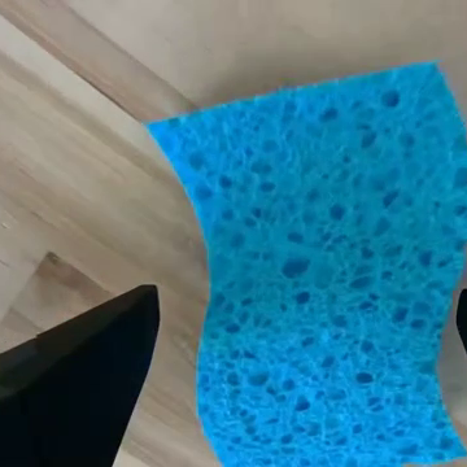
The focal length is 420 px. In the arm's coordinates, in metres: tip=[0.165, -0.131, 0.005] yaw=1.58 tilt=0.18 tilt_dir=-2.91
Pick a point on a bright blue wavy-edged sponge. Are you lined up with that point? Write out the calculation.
Bright blue wavy-edged sponge: pixel (323, 167)
Where the gripper would land: (317, 310)
Error right in the image: about 0.000 m
Error up in the image: about 0.037 m
Image right, in the arm's axes = (cos(yaw), sin(yaw)) = (cos(1.58), sin(1.58)) = (-0.009, 1.000)
Image up, in the arm's axes = (-sin(yaw), cos(yaw)) = (-1.000, -0.009)
Move = error right * image right + error up * image up = 0.000 * (-0.009, 1.000) + 0.037 * (-1.000, -0.009) = (-0.037, 0.000) m
Goal = tip + move = (0.165, -0.131) + (-0.037, 0.000) = (0.128, -0.131) m
Distance to move = sqrt((-0.037)^2 + 0.000^2) = 0.037 m
Lined up (within 0.02 m)? 0.037 >= 0.02, so no
